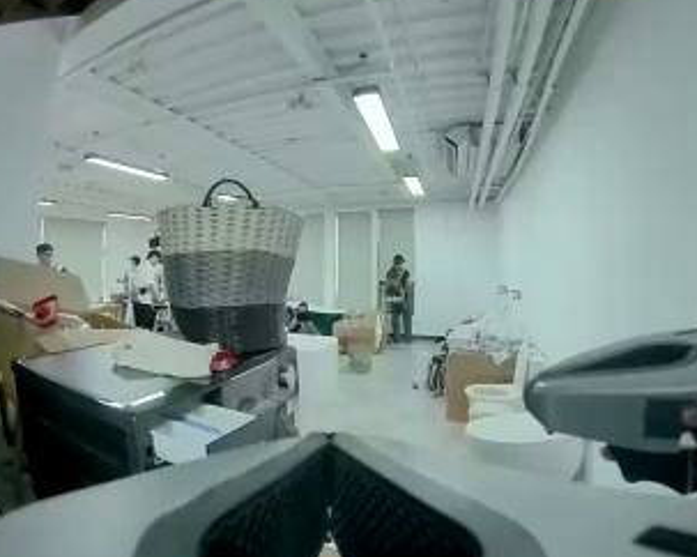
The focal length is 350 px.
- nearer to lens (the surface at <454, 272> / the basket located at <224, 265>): basket located at <224, 265>
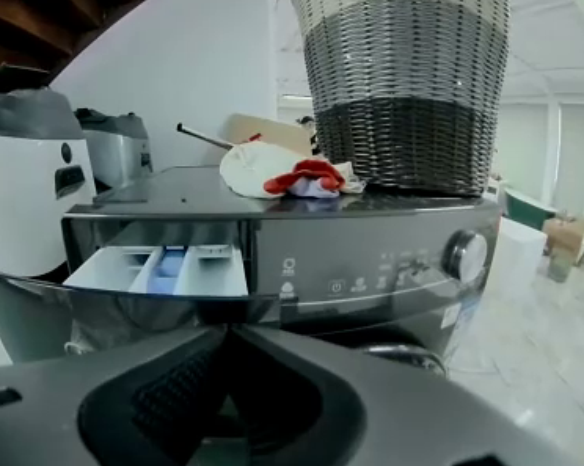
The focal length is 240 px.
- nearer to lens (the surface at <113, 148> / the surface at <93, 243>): surface at <93, 243>
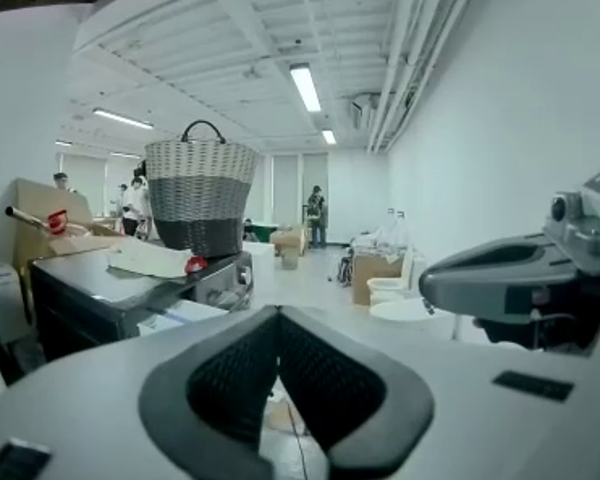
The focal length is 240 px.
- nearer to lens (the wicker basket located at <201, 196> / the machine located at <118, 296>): machine
